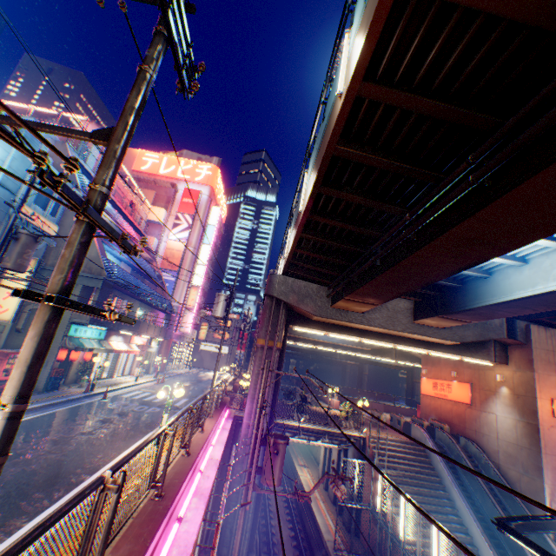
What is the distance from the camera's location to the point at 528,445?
55.2 feet

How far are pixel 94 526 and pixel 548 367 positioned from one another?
79.0ft

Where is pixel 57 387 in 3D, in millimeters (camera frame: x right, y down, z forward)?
(-13640, 6753, 17219)

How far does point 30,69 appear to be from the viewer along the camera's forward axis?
183 ft

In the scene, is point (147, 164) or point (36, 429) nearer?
point (36, 429)

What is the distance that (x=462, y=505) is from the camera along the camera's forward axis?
1545 cm

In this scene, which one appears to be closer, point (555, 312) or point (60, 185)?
point (60, 185)

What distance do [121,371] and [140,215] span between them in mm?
18226

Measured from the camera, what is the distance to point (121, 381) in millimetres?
24062

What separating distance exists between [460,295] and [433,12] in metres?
12.9

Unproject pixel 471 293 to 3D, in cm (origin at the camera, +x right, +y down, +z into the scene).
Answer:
(927, 73, 1333)

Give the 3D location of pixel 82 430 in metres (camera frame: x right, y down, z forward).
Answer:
(-8.30, 6.46, 11.77)

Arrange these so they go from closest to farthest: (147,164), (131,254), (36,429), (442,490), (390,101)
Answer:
(131,254) → (390,101) → (36,429) → (442,490) → (147,164)

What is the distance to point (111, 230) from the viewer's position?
10.6 feet

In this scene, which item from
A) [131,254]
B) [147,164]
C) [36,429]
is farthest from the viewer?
[147,164]

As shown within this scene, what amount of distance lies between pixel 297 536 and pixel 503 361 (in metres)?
18.5

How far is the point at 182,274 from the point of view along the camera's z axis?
40.6 metres

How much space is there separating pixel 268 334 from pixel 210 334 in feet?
161

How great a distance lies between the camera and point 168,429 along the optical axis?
5.91 metres

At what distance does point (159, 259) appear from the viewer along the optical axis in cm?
4084

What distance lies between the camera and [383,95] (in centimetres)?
554

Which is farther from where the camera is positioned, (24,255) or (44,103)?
(44,103)

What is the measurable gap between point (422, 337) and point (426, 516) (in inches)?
696
